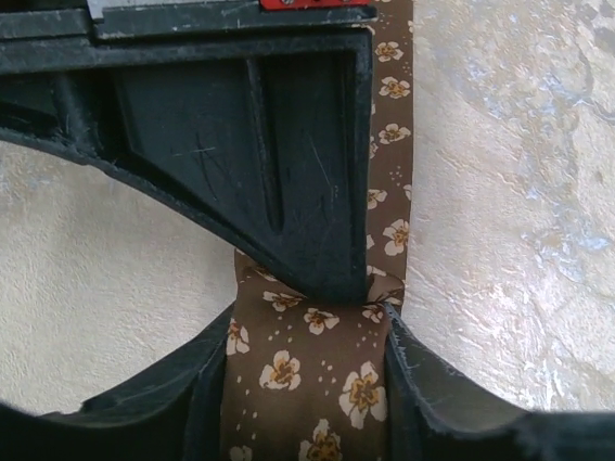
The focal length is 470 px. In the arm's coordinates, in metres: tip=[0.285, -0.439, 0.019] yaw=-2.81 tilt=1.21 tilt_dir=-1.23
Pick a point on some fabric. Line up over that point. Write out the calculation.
Fabric: at (304, 386)
Where the gripper would land: (316, 316)
Error right in the image ~ 0.001 m
Error up in the image ~ -0.026 m
Image right, in the arm's axes = (cos(yaw), sin(yaw)) = (cos(-2.81), sin(-2.81)) = (-0.946, -0.326)
Image up, in the arm's axes = (-sin(yaw), cos(yaw)) = (0.326, -0.946)
Move = error right * image right + error up * image up = 0.001 * (-0.946, -0.326) + (-0.026) * (0.326, -0.946) = (-0.009, 0.024) m
Target = tip + move = (0.285, -0.439) + (-0.009, 0.024) = (0.276, -0.415) m
Length of the move = sqrt((-0.009)**2 + 0.024**2) = 0.026 m
Lined up already (within 0.02 m)? 0.026 >= 0.02, so no
